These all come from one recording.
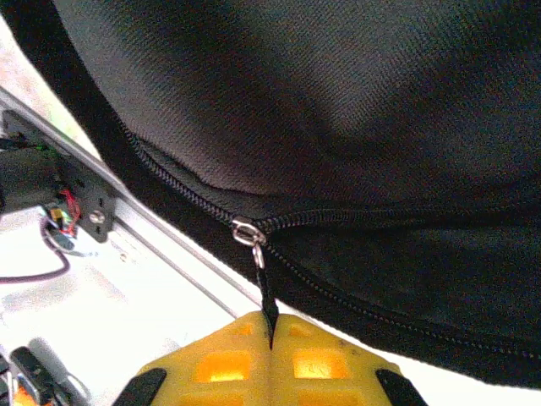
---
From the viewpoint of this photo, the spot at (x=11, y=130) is 38.9 cm away.
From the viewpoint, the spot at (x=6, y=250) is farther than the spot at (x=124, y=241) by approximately 17.9 cm.
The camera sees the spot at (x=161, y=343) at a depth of 36.2 cm.
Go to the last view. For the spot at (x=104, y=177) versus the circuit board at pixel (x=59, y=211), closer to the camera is the spot at (x=104, y=177).
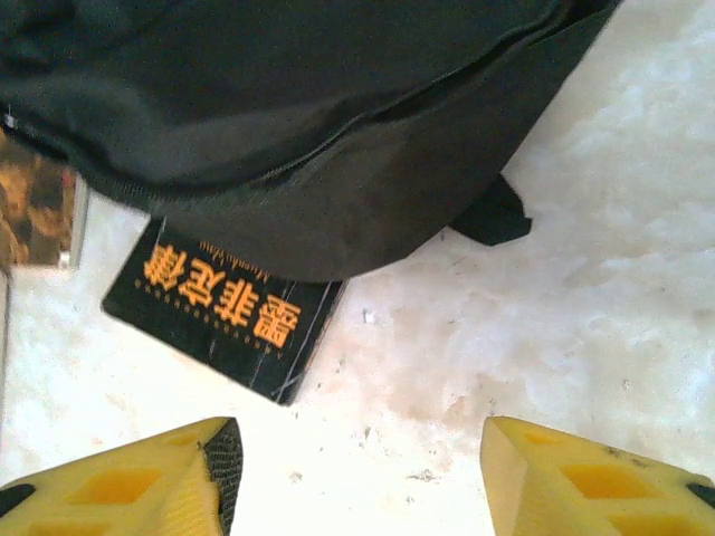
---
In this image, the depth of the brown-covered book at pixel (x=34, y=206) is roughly 34.4 cm.
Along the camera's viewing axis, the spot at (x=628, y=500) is 6.0 cm out.
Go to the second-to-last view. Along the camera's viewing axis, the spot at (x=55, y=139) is 36.1 cm out.
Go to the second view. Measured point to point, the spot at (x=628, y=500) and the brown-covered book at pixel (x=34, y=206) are 41.7 cm apart.
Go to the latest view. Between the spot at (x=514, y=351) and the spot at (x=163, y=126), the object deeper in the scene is the spot at (x=514, y=351).
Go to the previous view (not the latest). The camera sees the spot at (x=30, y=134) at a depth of 36.6 cm.
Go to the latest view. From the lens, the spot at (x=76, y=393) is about 31.8 cm away.
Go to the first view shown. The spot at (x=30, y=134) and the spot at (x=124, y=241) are 16.5 cm apart.
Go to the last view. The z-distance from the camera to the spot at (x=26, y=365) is 33.1 cm.
